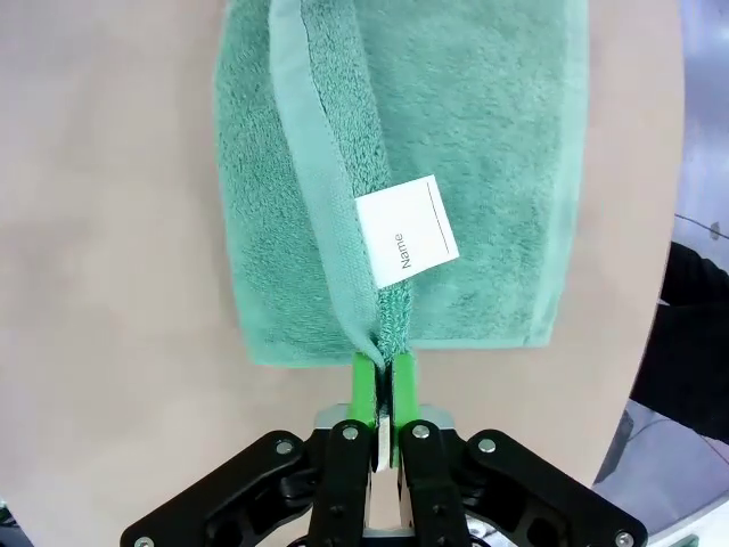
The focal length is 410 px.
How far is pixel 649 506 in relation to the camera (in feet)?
5.845

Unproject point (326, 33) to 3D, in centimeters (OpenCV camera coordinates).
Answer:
(-1.7, -10.2, 14.7)

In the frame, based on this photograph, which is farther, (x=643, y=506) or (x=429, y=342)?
(x=643, y=506)

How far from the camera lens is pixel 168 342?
0.737 ft

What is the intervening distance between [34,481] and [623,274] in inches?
20.14

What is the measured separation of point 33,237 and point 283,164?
0.560ft

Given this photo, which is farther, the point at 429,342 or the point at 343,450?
the point at 429,342

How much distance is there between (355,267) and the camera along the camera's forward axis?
14.7 centimetres

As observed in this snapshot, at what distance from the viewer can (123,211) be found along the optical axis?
0.649ft

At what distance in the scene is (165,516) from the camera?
75 mm

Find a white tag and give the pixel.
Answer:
(407, 230)

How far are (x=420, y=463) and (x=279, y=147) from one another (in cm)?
14.1

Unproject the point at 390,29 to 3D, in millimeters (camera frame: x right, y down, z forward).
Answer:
(12, -127, 180)

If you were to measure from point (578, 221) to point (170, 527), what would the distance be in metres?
0.249

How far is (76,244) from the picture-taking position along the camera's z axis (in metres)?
0.200

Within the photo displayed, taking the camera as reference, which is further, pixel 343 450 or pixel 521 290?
pixel 521 290

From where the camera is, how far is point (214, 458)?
0.835ft

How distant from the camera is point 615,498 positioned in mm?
1686
